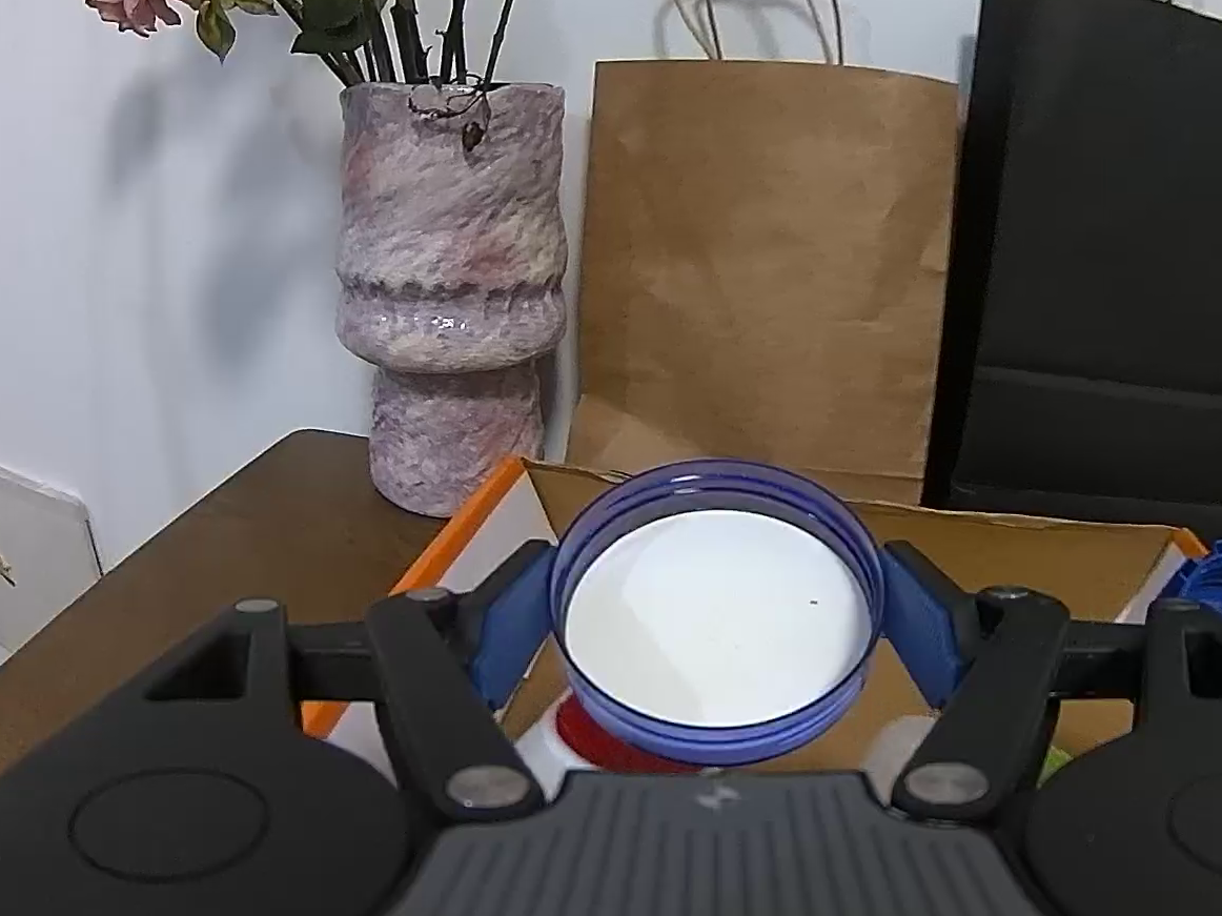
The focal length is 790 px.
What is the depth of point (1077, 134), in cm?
34.0
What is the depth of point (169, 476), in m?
0.58
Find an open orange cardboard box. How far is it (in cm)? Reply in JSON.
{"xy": [457, 542], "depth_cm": 28.4}
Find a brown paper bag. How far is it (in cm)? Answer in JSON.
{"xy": [768, 272], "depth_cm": 41.2}
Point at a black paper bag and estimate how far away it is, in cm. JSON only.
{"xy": [1167, 261], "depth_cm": 34.9}
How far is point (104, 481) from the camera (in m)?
0.60
